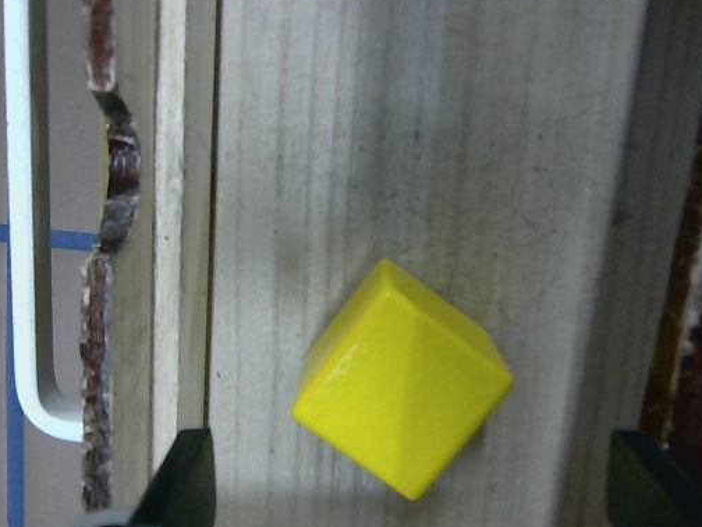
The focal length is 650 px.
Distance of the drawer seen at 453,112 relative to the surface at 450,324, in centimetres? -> about 7.5 cm
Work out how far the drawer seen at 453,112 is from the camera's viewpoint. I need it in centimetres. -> about 22.2 cm
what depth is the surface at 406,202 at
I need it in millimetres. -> about 229 mm
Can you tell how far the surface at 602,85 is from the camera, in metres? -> about 0.221 m
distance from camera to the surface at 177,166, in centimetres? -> about 18.6 cm
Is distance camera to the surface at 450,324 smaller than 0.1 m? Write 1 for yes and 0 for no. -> 0
